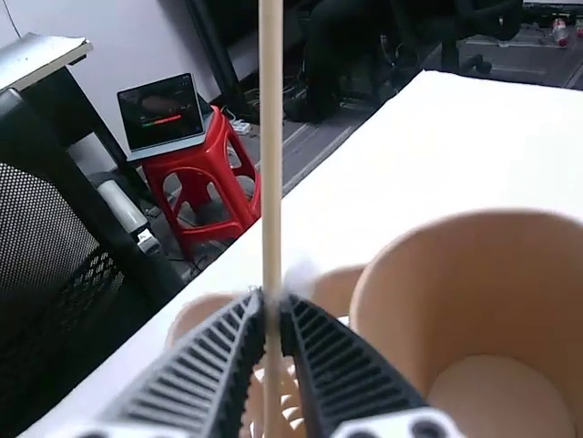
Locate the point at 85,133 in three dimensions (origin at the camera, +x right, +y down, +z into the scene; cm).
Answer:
(-75.5, -31.6, 151.1)

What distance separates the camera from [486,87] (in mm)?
481

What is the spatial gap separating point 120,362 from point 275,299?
0.28m

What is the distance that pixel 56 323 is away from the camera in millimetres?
567

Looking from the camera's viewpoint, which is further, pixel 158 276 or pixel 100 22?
pixel 100 22

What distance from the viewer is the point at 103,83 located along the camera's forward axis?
1.67m

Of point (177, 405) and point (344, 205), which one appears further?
point (344, 205)

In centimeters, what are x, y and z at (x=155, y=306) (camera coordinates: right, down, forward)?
(-23.1, 14.5, 69.9)

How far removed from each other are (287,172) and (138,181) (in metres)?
0.60

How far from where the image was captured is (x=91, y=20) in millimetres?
1565

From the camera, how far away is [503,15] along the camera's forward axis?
1280mm

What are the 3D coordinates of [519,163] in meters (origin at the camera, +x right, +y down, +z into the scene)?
(0.212, -0.052, 0.384)

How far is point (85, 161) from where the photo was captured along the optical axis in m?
1.65

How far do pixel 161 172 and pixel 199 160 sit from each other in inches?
4.84

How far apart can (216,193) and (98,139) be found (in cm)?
48.4

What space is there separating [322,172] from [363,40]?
1312 mm

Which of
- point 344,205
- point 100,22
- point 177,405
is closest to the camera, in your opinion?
point 177,405

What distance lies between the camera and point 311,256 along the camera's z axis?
0.38 meters

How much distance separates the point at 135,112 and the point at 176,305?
969mm

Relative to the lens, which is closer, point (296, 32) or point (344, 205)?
point (344, 205)

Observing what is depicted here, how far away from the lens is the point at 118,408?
0.08 meters

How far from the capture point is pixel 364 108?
5.931ft

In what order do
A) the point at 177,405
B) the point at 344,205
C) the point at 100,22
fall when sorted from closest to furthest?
1. the point at 177,405
2. the point at 344,205
3. the point at 100,22
